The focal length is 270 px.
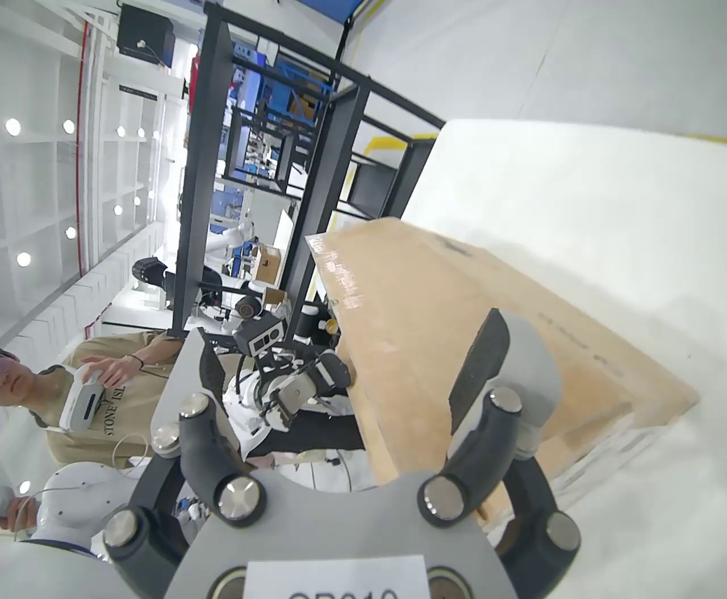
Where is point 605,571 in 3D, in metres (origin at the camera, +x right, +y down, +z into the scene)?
(0.227, 0.254, 0.220)

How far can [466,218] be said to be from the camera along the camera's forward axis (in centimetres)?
46.6

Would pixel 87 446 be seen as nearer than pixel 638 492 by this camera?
No

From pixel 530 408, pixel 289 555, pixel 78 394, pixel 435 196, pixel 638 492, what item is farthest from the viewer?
pixel 78 394

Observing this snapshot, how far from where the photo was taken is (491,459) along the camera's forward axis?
0.06m

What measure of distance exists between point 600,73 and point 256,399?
1.39m

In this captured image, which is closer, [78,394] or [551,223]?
[551,223]

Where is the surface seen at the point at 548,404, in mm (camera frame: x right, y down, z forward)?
(53, 31, 75)

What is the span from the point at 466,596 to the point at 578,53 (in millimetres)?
1493

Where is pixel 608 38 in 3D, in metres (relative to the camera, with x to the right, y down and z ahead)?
(0.852, -0.872, 0.813)

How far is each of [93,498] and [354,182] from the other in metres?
2.05

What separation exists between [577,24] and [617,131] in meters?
1.19

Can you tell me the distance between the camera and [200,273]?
0.94m

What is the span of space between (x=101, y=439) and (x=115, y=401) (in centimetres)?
10.2

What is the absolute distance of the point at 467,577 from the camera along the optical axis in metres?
0.04

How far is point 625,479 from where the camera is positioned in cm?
22.7

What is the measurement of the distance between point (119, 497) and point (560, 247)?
31.47 inches

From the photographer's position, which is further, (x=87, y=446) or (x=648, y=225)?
(x=87, y=446)

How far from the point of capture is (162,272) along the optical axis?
1.44 metres

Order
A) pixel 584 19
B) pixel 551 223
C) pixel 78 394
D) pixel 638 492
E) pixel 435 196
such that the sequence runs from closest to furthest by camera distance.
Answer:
pixel 638 492
pixel 551 223
pixel 435 196
pixel 78 394
pixel 584 19

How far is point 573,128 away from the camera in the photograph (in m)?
0.32

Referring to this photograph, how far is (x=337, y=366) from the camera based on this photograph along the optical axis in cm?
38.4

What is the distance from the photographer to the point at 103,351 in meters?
0.85
